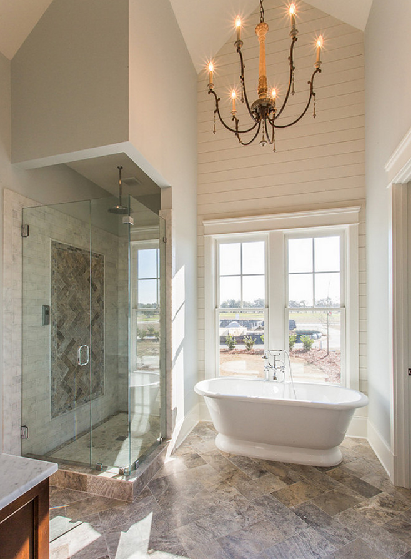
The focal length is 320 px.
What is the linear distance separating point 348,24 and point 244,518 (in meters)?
4.50

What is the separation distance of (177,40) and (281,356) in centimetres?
342

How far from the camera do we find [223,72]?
368cm

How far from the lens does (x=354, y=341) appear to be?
10.6 ft

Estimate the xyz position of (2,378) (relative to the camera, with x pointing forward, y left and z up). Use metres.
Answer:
(2.28, 1.46, -0.71)

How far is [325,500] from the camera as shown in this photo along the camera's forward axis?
2.21 metres

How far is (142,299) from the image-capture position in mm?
2584

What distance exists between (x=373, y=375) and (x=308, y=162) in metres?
2.24

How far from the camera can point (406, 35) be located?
213 cm

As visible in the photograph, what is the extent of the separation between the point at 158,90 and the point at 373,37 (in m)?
2.05

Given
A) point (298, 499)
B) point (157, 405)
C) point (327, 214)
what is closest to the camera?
point (298, 499)

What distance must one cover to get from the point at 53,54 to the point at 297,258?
112 inches

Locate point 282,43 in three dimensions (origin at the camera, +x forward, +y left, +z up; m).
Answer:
(3.44, -0.83, 2.57)

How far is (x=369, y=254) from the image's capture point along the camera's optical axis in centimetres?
311

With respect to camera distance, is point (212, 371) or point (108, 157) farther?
point (212, 371)

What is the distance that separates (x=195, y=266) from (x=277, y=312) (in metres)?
1.06

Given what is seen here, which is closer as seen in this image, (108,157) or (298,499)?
(298,499)

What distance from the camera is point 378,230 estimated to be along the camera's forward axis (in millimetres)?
2828

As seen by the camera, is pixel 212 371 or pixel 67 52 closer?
pixel 67 52

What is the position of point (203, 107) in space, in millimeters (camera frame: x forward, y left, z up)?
(3768, 19, 2041)

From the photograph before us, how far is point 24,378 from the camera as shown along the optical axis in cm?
246

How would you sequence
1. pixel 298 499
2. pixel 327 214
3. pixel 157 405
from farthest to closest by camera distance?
pixel 327 214
pixel 157 405
pixel 298 499

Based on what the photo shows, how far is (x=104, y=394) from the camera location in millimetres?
2515
